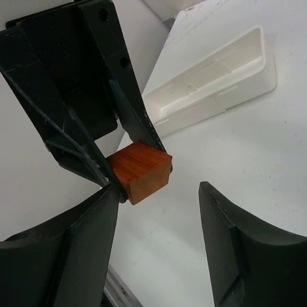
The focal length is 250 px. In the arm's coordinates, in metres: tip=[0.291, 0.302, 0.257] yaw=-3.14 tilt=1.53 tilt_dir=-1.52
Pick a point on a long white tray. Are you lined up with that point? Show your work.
Long white tray: pixel (243, 64)
Going straight down, the gripper lands at: (158, 187)
Error right in the picture ≈ 0.006 m
Error up in the picture ≈ 0.322 m
Picture right, in the arm's axes = (cos(yaw), sin(yaw)) = (cos(-3.14), sin(-3.14)) = (-1.000, -0.002)
Picture up, in the arm's axes = (-sin(yaw), cos(yaw)) = (0.002, -1.000)
Move = error right × picture right + error up × picture up = 0.006 × (-1.000, -0.002) + 0.322 × (0.002, -1.000) = (-0.005, -0.322) m
New position = tip + move = (0.291, 0.302) + (-0.005, -0.322) = (0.286, -0.020) m
Length of the move = √((-0.005)² + (-0.322)²) = 0.322 m
Lined up (within 0.02 m)? 0.322 ≥ 0.02, so no
